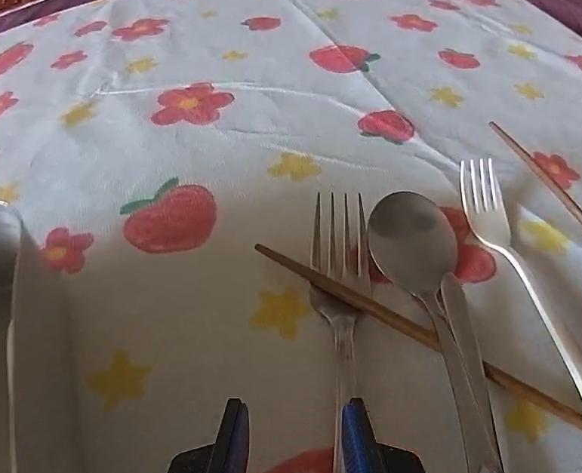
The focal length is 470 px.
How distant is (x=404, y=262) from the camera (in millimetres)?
202

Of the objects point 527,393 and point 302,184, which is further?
point 302,184

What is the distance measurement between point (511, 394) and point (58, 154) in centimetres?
28.9

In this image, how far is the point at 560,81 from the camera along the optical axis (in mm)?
344

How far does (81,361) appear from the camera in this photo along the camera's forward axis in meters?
0.176

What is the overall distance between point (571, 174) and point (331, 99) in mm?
166

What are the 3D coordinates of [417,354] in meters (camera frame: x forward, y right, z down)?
(0.178, 0.051, 0.047)

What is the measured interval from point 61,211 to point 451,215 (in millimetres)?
210

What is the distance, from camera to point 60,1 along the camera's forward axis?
2.793 ft

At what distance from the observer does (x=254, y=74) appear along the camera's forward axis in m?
0.326

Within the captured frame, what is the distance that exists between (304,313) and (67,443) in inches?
4.26

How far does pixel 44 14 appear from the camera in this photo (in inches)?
31.22

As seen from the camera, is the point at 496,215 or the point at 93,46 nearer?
the point at 496,215

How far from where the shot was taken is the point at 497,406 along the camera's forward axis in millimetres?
162

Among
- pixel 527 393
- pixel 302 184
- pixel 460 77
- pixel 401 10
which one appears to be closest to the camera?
pixel 527 393

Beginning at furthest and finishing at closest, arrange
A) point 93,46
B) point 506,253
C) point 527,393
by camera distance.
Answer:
point 93,46, point 506,253, point 527,393

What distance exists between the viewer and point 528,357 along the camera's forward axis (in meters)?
0.175

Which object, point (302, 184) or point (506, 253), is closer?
point (506, 253)

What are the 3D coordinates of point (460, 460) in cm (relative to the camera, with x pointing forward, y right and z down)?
(14.8, 6.3, 8.1)

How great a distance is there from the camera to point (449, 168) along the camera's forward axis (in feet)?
0.836

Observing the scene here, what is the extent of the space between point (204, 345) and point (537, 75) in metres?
0.353

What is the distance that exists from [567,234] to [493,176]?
5.3 centimetres

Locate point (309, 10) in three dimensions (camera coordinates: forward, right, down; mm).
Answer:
(417, 17, -222)
